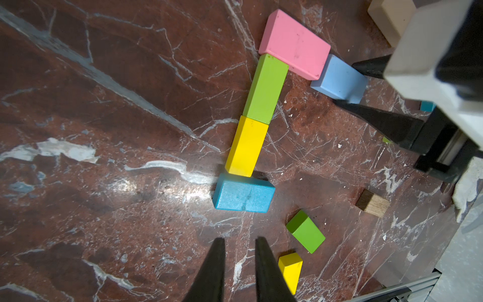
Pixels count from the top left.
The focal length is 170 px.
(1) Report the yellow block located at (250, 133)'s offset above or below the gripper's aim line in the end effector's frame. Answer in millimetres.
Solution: up 32 mm
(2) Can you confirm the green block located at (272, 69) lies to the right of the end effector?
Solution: yes
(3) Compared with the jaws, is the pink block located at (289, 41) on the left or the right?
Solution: right
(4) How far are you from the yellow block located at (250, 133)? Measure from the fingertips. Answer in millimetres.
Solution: 86 mm
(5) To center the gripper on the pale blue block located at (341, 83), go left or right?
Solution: right
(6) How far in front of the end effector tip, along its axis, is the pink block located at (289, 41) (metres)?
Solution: 0.098 m
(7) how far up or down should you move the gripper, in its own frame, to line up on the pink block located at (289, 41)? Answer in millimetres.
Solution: up 100 mm
